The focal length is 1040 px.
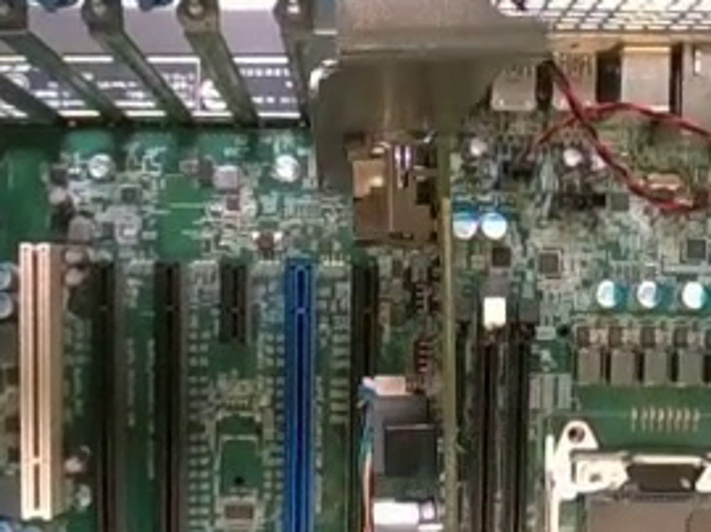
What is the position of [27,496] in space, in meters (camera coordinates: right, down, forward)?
(-0.102, 0.071, 0.312)

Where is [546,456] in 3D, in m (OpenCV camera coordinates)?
(0.060, 0.061, 0.326)

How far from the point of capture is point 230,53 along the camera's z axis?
0.816 ft

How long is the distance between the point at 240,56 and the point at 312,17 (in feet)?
0.109

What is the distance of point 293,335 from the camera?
0.321m

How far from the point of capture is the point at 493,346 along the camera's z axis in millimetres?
324

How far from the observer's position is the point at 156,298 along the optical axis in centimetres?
32.1

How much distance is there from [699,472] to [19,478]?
8.46 inches

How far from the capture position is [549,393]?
0.328 metres

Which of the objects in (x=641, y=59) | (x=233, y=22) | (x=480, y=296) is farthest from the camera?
(x=480, y=296)

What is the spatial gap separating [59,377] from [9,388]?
1.7cm

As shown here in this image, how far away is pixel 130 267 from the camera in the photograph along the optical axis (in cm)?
32.9

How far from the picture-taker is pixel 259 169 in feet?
1.088

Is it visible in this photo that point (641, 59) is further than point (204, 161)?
No

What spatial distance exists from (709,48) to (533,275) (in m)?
0.082

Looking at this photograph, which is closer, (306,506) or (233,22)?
(233,22)

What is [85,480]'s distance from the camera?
32.3 centimetres

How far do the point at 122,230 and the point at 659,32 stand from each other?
0.555ft

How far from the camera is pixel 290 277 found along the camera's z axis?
32.1cm

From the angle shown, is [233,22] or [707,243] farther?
[707,243]

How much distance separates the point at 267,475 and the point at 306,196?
89mm

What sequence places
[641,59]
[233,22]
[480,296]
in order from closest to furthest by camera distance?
1. [233,22]
2. [641,59]
3. [480,296]

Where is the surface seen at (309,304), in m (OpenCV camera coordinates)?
(-0.014, 0.012, 0.323)
